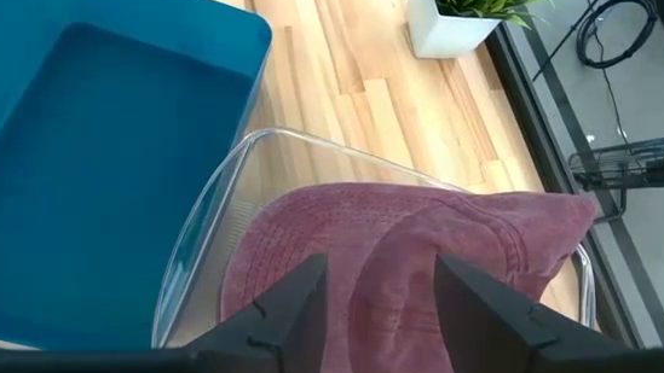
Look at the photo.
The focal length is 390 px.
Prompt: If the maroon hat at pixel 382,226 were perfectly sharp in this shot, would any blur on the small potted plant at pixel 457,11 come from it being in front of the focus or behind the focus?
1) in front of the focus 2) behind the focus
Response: 2

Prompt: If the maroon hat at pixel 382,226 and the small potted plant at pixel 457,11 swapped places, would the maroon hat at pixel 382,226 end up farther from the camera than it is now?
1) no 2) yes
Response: 2

